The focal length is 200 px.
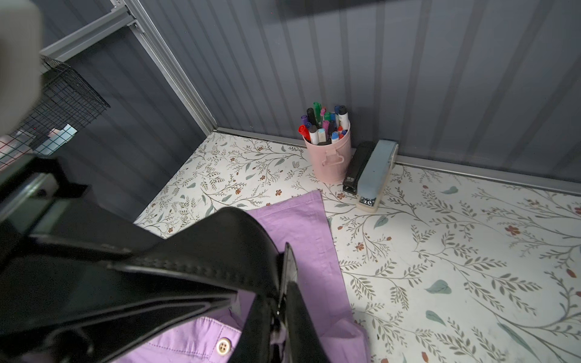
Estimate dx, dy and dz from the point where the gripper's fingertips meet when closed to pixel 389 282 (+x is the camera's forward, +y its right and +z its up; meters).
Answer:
(0.222, 0.168, -0.102)

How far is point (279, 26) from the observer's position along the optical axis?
1.300 feet

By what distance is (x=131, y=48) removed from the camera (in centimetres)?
56.5

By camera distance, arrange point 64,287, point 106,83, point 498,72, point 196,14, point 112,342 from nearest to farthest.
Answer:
point 64,287
point 112,342
point 498,72
point 196,14
point 106,83

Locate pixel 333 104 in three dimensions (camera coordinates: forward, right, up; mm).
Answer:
(464, 117, 156)

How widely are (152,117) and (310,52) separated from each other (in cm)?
52.3

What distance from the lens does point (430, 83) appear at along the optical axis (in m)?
0.336

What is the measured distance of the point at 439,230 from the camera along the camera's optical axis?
33.7 centimetres

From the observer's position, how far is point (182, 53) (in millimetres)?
605

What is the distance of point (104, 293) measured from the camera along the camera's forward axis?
0.068 meters

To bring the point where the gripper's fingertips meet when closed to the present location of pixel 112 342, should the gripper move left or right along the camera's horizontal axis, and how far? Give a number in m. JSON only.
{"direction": "left", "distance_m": 0.073}

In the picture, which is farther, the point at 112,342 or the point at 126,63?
the point at 126,63

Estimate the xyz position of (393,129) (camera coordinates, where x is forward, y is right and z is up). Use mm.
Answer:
(431, 237, 96)

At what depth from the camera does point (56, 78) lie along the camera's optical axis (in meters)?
0.449

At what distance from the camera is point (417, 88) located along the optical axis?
13.83 inches

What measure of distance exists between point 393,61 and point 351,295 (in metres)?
0.365

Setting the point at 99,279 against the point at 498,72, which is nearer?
the point at 99,279

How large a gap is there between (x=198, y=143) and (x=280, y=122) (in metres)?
0.364

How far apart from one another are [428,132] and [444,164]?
0.067 m

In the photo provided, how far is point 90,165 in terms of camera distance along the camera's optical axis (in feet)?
1.777

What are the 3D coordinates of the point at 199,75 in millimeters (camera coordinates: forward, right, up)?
(641, -258, 301)

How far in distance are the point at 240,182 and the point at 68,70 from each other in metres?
0.453

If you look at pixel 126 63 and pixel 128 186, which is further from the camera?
pixel 128 186

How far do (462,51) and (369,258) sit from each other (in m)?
0.318

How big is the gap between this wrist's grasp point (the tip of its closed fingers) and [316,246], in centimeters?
30.1

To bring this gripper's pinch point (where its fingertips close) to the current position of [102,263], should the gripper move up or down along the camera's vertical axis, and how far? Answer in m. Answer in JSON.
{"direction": "up", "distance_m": 0.022}

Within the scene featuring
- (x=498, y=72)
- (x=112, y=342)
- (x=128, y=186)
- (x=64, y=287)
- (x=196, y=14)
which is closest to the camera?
(x=64, y=287)
